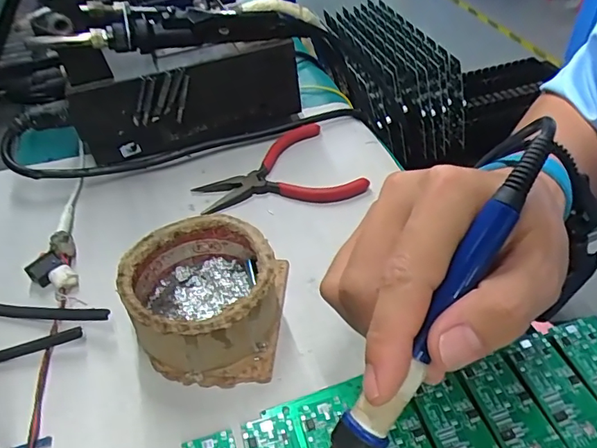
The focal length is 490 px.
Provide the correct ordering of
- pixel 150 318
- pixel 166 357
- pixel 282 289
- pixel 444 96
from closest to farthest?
pixel 150 318 < pixel 166 357 < pixel 282 289 < pixel 444 96

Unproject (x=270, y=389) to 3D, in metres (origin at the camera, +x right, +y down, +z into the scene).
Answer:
(-0.015, 0.089, 0.264)

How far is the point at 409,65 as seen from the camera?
61.3 cm

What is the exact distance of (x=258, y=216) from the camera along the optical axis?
0.363 metres

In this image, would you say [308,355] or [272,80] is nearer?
[308,355]

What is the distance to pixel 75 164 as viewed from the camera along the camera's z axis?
42.0cm

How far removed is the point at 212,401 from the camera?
26.1 centimetres

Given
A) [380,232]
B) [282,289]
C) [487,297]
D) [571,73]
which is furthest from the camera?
[571,73]

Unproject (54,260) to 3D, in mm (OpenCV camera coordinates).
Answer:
(-158, 24, 317)

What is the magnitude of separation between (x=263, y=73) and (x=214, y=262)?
17.0cm

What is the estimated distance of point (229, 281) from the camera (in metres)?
0.294

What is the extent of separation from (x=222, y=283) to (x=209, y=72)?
17.6 cm

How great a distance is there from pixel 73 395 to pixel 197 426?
7.3 centimetres

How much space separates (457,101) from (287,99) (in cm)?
32.8

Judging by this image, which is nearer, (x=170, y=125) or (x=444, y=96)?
(x=170, y=125)

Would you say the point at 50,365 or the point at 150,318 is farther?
the point at 50,365

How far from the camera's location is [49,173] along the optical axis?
14.45 inches

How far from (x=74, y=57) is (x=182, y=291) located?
0.186 m

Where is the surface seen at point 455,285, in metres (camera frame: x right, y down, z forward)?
(0.059, 0.023, 0.183)

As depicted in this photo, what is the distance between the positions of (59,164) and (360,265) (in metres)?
0.318

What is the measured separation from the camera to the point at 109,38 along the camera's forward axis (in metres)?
0.339

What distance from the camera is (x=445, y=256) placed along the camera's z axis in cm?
18.4

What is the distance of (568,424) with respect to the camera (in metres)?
0.236
